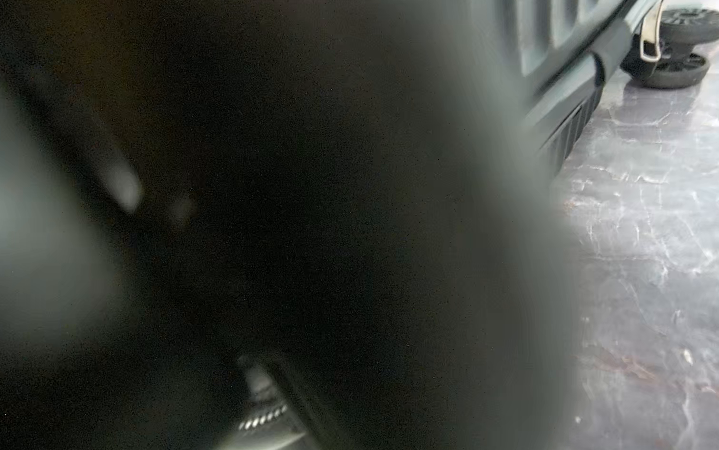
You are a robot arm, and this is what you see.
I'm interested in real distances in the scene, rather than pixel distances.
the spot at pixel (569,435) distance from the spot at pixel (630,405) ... 3 cm
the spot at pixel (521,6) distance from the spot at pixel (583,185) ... 19 cm
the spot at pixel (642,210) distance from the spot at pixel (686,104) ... 12 cm
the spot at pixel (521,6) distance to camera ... 8 cm
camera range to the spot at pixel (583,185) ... 23 cm
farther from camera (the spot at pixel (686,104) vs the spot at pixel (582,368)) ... The spot at pixel (686,104)
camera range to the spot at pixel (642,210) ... 20 cm
